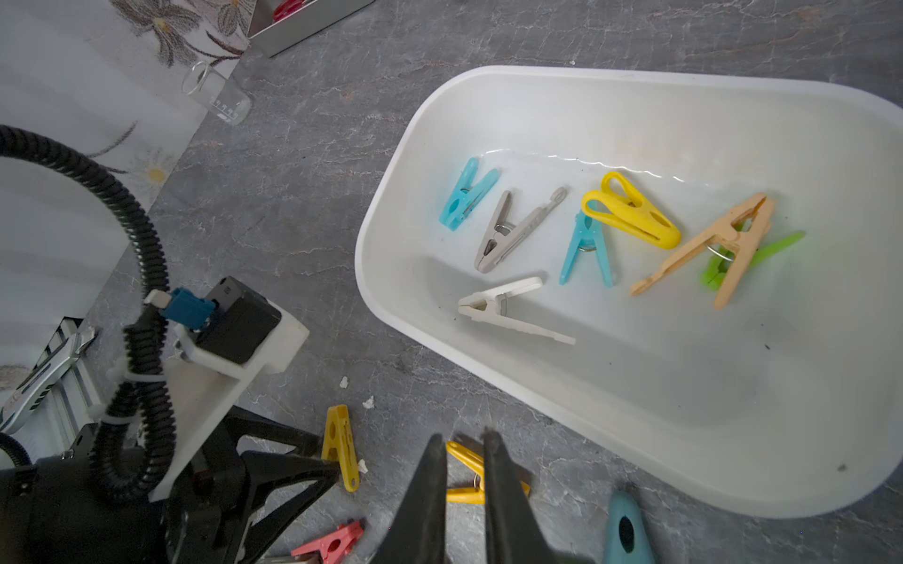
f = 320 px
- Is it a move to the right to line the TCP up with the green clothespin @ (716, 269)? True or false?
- true
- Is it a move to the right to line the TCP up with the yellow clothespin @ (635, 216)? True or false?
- true
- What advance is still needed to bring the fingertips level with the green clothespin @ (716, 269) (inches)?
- It's 3.7 inches.
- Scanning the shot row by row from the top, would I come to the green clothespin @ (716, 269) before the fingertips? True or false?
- True.
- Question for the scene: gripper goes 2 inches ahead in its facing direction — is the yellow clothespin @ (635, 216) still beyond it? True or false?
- true
